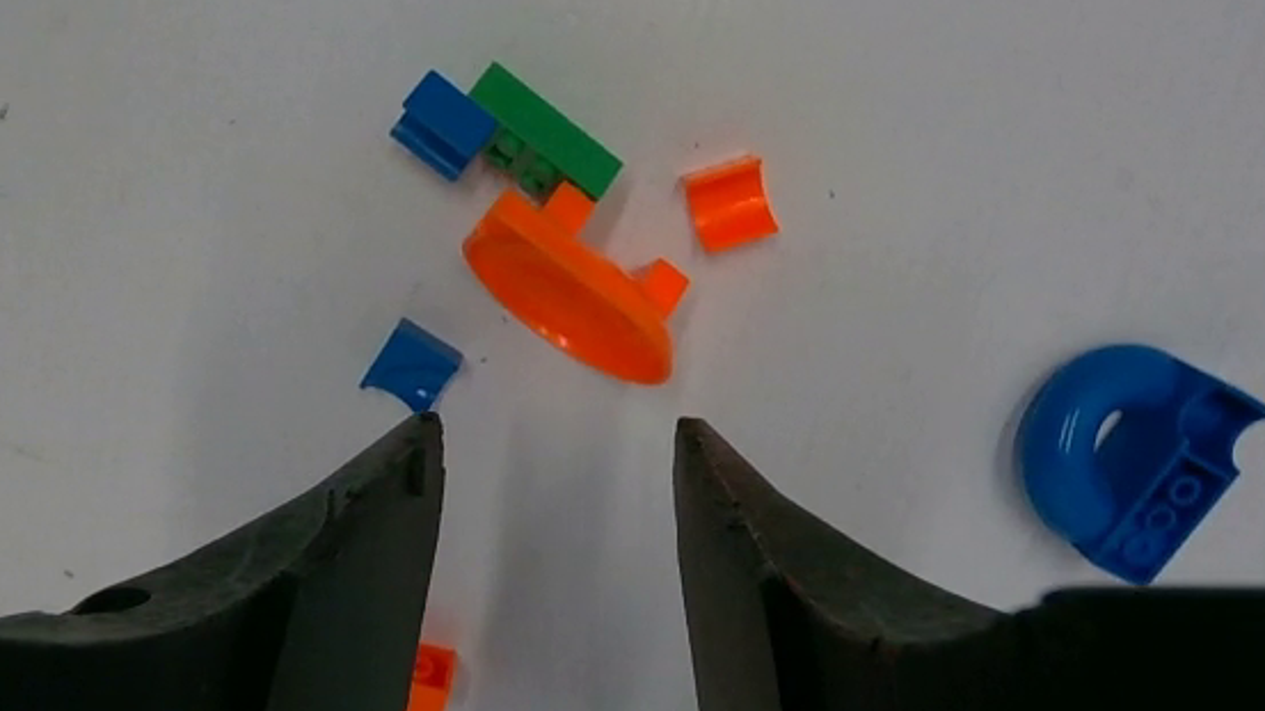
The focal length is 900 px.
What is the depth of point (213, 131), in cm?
18.3
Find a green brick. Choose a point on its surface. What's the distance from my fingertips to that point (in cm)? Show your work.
Where the fingertips would meet: at (552, 435), depth ≈ 14.9 cm
Green brick: at (554, 152), depth ≈ 17.0 cm
Ahead = object depth - fingertip depth = 17.0 - 14.9 = 2.1 cm
Right of the fingertips ≈ 0.0 cm
Down from the fingertips ≈ -5.1 cm
Distance = √(ahead² + right² + down²) = √(2.1² + 0.0² + (-5.1)²) = 5.5 cm
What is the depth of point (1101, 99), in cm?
18.5
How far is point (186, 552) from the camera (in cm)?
21.0
